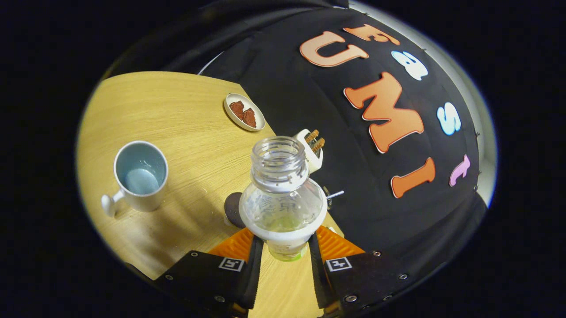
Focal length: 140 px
The bottle at column 283, row 198 is at a depth of 8 centimetres.
Going straight from the spot at column 198, row 100 to the small dish at column 244, row 111 covers 22 centimetres.
The depth of the small dish at column 244, row 111 is 57 centimetres.
